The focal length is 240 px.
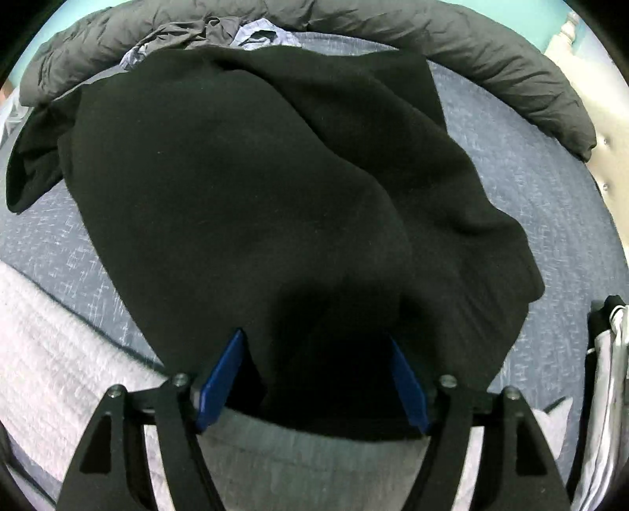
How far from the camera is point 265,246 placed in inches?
4.38

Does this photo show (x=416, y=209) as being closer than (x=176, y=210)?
No

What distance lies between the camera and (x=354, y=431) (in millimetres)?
102

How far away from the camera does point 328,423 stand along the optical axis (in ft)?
0.337

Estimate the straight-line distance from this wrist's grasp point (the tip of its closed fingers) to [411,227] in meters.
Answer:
0.083

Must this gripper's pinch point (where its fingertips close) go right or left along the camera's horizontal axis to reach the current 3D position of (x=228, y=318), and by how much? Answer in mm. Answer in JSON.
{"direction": "left", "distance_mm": 41}

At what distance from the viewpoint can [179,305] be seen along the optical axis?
106 millimetres

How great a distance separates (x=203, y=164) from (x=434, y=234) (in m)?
0.136

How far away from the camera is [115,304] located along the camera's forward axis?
0.115m

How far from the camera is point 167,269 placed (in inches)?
4.19

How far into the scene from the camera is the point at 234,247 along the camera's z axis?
0.111m

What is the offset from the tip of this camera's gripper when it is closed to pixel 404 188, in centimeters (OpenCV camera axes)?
(5.2, -8.5, 0.2)

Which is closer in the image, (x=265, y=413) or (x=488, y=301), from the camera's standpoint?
(x=265, y=413)

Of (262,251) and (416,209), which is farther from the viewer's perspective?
(416,209)

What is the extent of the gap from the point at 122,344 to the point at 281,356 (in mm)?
101

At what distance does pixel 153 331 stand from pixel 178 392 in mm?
55

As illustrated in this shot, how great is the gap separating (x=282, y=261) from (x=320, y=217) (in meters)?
0.028

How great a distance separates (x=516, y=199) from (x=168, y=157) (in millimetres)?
319

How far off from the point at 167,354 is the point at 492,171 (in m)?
0.332

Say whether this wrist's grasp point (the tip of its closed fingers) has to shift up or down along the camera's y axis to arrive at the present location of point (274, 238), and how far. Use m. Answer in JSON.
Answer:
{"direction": "up", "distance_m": 0.052}

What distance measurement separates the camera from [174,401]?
6.0 centimetres

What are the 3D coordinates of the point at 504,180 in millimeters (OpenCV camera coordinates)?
(219, -105, 202)

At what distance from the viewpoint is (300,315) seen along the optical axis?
108 mm

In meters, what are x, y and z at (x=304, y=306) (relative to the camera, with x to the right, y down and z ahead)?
(-0.004, 0.016, 0.108)

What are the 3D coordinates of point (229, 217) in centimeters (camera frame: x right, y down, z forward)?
(-4.1, -2.6, 11.1)
